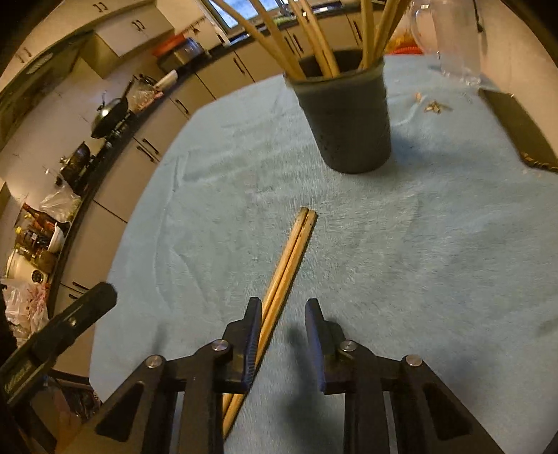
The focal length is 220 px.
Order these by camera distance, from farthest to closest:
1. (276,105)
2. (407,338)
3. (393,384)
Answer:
(276,105), (407,338), (393,384)

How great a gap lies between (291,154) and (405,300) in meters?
0.190

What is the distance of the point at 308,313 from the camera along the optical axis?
0.369 feet

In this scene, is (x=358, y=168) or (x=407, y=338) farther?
(x=358, y=168)

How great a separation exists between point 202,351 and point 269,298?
9.1 centimetres

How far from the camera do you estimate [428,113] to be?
19.4cm

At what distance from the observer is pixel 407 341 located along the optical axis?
0.108 metres

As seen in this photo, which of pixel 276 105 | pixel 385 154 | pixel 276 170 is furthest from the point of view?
pixel 276 105

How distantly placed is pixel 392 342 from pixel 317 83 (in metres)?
0.175

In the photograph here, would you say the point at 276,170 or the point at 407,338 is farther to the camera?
the point at 276,170

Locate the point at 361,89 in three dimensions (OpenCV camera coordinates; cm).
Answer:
(5.5, -9.5, 12.1)

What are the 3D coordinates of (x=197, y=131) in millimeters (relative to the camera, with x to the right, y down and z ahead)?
(-176, -211, 424)

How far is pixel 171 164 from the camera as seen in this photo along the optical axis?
0.390 meters

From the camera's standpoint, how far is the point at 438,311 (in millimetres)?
108

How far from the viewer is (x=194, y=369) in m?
0.060

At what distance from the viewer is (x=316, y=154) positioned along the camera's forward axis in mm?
226

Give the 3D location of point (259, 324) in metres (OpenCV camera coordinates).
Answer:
(-0.010, 0.048, 0.101)

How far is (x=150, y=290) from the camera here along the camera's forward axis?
0.233m

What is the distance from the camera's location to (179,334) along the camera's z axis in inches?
7.18

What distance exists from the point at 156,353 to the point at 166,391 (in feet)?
0.571

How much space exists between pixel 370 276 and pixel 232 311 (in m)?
0.113

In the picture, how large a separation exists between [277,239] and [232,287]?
58mm

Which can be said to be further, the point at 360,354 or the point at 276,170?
the point at 276,170
